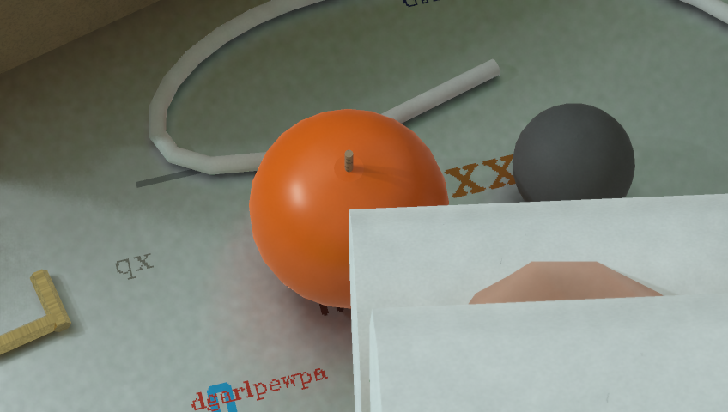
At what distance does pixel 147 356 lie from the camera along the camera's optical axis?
627 millimetres

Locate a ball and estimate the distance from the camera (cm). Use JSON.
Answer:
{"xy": [573, 155], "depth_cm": 61.5}

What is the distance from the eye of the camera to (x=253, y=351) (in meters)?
0.628

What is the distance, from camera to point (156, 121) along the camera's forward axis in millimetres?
656

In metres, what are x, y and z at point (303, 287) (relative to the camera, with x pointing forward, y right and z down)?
(0.604, -0.019, 0.025)

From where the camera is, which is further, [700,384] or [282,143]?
[282,143]

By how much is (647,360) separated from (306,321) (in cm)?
35.3

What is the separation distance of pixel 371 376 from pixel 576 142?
30.0cm

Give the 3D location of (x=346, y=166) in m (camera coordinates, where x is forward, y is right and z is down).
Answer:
(0.588, -0.005, -0.012)

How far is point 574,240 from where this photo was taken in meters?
0.436

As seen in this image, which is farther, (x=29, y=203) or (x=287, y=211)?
(x=29, y=203)

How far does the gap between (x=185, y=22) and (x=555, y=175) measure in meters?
0.148

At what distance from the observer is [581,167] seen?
0.615 m

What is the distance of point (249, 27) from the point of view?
2.213 feet

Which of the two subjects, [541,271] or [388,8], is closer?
[541,271]

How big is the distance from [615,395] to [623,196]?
35.3 centimetres

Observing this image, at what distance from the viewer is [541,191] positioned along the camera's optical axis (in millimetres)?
622

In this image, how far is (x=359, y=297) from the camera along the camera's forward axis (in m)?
0.424
